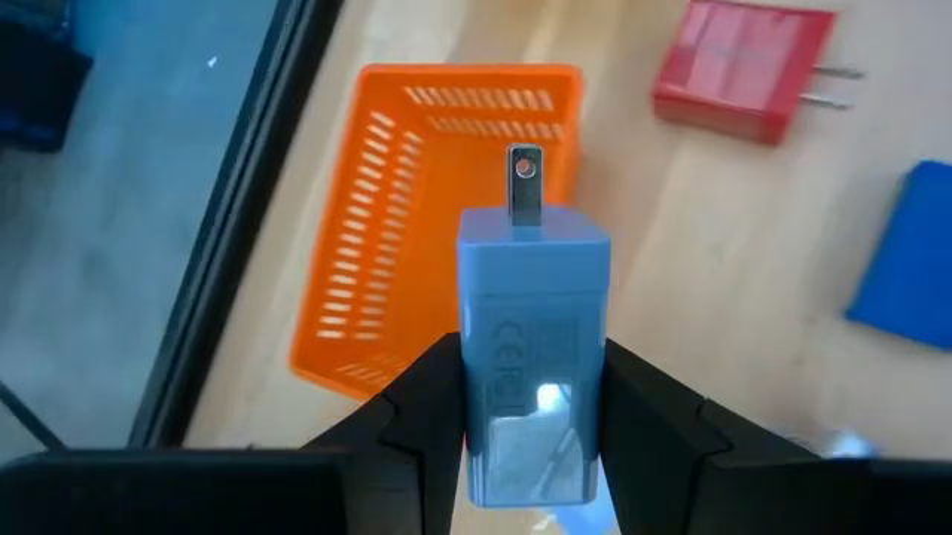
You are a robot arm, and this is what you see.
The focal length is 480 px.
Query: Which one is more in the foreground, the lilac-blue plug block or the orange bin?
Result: The lilac-blue plug block.
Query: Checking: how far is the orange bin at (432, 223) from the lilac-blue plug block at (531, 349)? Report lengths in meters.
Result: About 0.192m.
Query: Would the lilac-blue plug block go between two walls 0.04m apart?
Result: Yes.
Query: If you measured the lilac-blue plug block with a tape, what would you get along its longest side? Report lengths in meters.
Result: About 0.074m.
